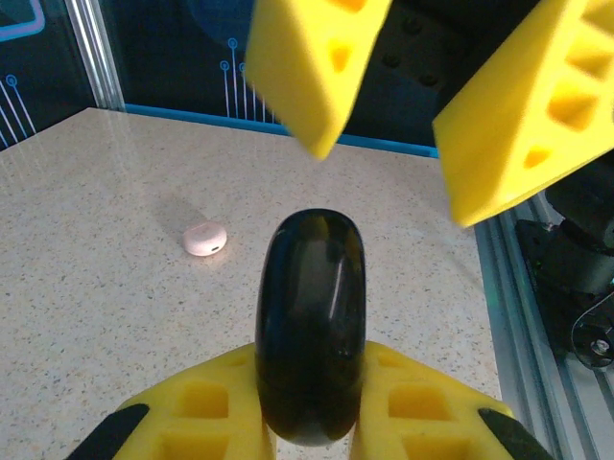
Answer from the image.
Question: i need the depth for the point at (x=468, y=333)
A: 126 millimeters B: 341 millimeters C: 208 millimeters
Answer: B: 341 millimeters

Question: which is deeper the point at (x=563, y=256) or the point at (x=200, y=435)
A: the point at (x=200, y=435) B: the point at (x=563, y=256)
Answer: B: the point at (x=563, y=256)

Question: Measure the point at (x=425, y=57) to the point at (x=468, y=333), straight line.
A: 861 millimeters B: 493 millimeters C: 282 millimeters D: 161 millimeters
Answer: C: 282 millimeters

Question: is the point at (x=319, y=200) nearer to camera compared to the point at (x=481, y=78)
A: No B: Yes
Answer: A: No

